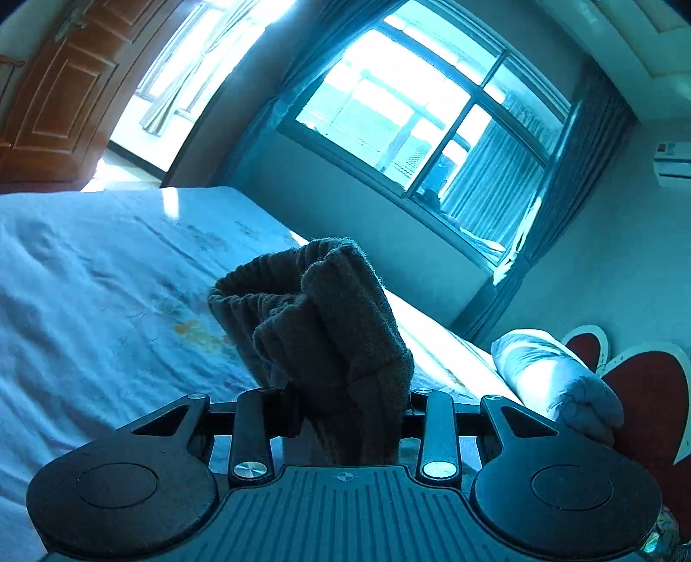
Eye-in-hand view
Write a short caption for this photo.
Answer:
Gripper holding dark grey fabric above a bed
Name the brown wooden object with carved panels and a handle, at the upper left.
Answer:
An open door
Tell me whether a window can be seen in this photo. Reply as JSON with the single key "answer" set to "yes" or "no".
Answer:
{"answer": "yes"}
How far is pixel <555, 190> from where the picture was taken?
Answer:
5.5 feet
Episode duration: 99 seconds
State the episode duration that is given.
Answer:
99 seconds
